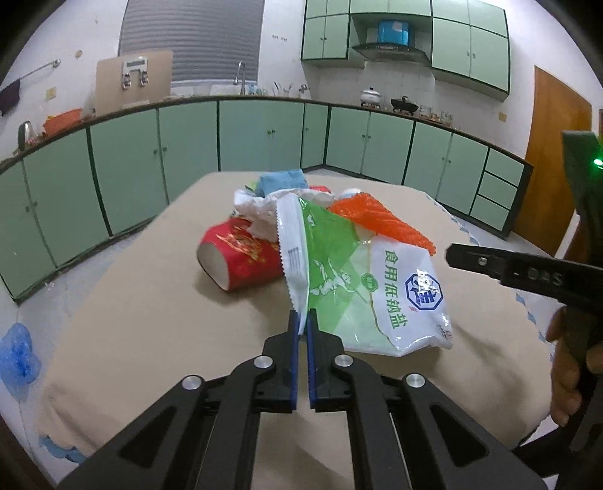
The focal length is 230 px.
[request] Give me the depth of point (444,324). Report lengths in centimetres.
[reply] 16 centimeters
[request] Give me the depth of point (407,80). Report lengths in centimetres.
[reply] 181 centimeters
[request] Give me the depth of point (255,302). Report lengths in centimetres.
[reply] 20 centimeters
